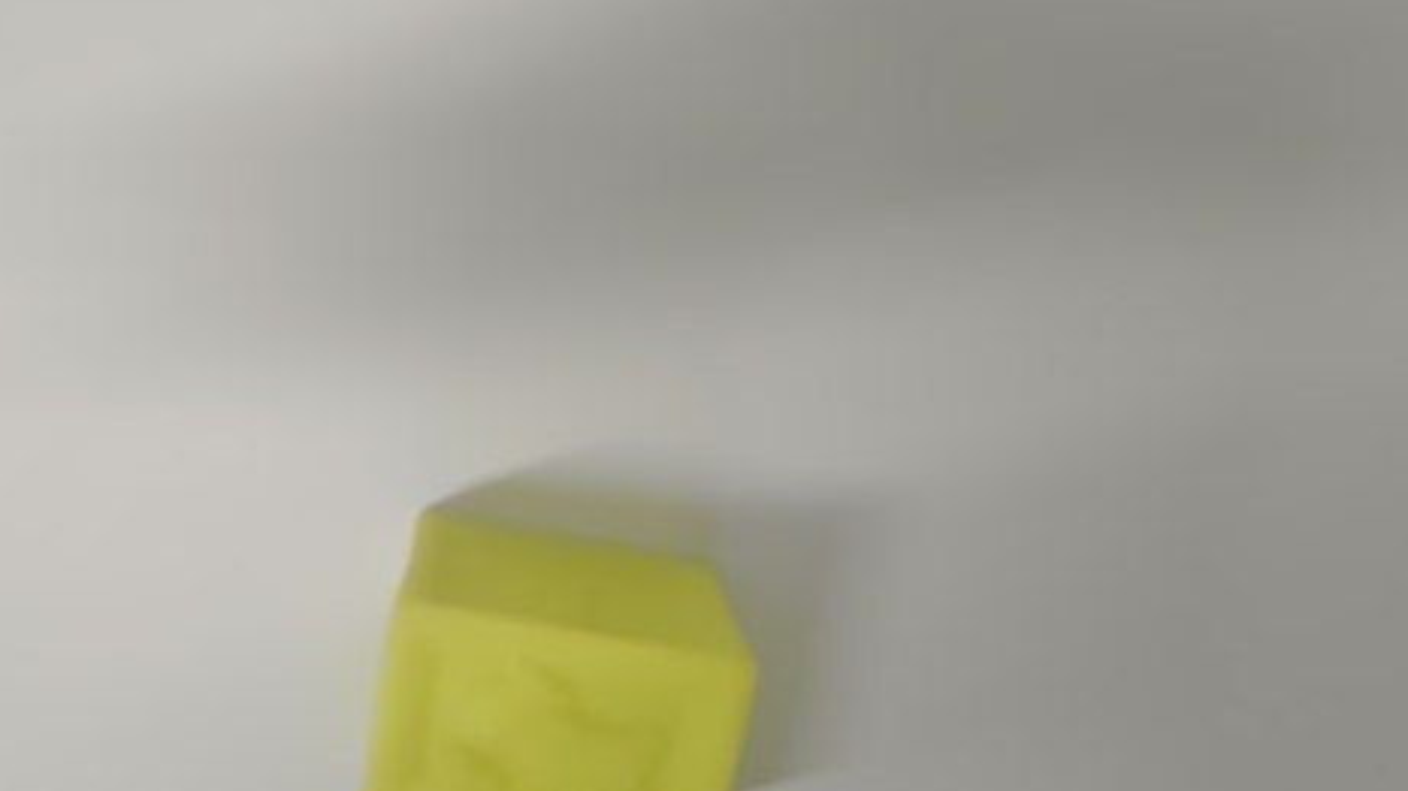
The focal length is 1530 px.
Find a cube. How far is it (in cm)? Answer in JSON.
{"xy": [572, 680], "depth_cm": 22.5}
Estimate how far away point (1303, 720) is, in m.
0.28
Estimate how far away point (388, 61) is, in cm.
25.0
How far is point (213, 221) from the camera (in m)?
0.26
